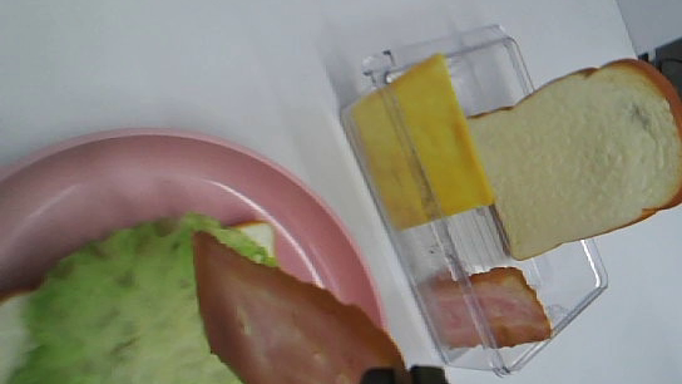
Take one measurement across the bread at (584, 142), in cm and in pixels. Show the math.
Actual size ≈ 9.9 cm
Opposite edges: (563, 76), (613, 229)
Size in pixels = √((613 - 563)² + (229 - 76)²) = 161 px
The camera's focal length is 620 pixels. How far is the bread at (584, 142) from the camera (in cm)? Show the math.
Depth = focal length · actual size / size in pixels = 620 · 9.9 / 161 = 38.1 cm
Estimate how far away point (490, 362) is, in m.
0.352
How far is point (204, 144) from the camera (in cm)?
27.6
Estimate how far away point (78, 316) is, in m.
0.232
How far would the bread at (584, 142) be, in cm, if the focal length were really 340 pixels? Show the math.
Depth = focal length · actual size / size in pixels = 340 · 9.9 / 161 = 20.9 cm
